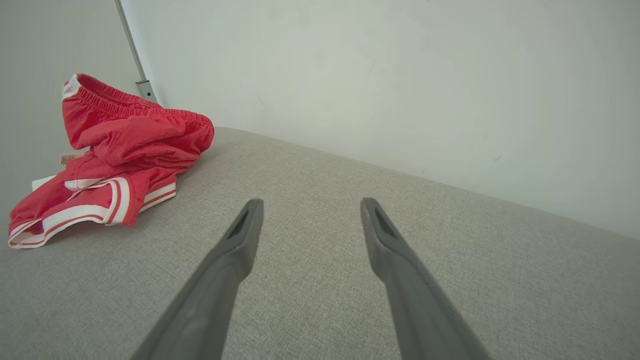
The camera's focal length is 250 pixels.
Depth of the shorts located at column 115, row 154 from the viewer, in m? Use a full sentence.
Relative to the camera, the shorts located at column 115, row 154 sits at a depth of 0.265m.

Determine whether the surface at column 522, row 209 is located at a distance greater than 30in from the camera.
nope

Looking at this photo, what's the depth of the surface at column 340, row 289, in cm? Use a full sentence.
The distance from the camera to the surface at column 340, row 289 is 20.2cm.

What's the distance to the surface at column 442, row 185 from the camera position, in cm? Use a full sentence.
From the lens, the surface at column 442, row 185 is about 34.9cm away.

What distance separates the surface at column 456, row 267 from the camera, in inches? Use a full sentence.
Seen from the camera, the surface at column 456, row 267 lies at a depth of 8.7in.

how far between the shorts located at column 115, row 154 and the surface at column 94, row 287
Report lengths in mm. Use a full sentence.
A string stretched from the shorts located at column 115, row 154 to the surface at column 94, row 287 would measure 137mm.

